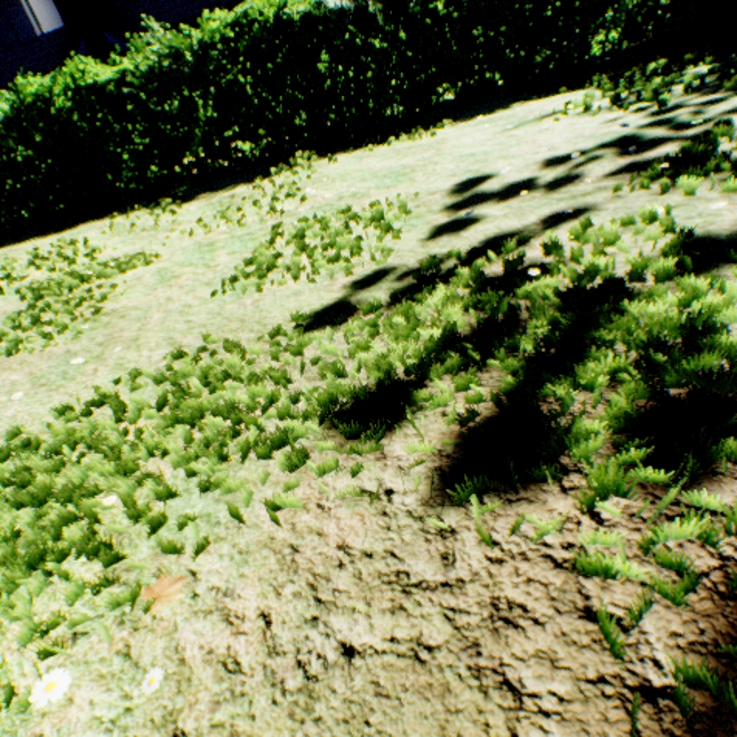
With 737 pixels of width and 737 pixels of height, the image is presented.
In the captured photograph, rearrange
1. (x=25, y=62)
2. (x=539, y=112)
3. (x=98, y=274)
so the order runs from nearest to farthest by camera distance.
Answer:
(x=98, y=274), (x=539, y=112), (x=25, y=62)

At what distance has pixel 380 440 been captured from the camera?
192 centimetres

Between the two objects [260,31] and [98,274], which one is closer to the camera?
[98,274]

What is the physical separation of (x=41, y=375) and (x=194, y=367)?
1.60 m

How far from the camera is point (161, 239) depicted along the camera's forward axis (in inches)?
274

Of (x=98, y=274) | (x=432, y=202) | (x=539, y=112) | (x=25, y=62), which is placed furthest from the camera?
(x=25, y=62)

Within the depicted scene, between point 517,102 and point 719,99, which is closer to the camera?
point 719,99

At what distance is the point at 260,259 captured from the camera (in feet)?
14.3

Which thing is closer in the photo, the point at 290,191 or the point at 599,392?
the point at 599,392

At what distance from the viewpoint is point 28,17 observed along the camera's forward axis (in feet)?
70.5

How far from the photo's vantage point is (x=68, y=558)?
179 centimetres

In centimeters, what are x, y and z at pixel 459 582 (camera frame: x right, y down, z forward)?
(25, 59, 133)

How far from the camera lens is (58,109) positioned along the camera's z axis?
953 centimetres

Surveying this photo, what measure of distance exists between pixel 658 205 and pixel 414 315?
4.60 ft

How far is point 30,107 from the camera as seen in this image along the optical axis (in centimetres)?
960

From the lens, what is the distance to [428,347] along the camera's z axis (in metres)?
2.40

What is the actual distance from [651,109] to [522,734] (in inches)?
231

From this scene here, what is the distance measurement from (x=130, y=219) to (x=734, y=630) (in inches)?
355

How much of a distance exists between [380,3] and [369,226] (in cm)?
606

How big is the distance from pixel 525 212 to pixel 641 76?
192 inches

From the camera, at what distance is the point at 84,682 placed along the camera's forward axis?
1.31m

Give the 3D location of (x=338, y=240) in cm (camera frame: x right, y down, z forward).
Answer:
(-27, -110, 445)

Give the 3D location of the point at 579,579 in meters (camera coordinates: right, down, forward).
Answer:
(0.54, 0.55, 1.25)
